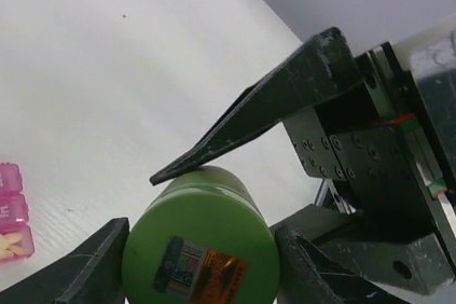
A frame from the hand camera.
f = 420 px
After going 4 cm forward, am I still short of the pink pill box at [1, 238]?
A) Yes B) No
A
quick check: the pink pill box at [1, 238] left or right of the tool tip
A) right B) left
B
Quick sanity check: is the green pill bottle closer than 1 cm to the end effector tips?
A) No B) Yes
A
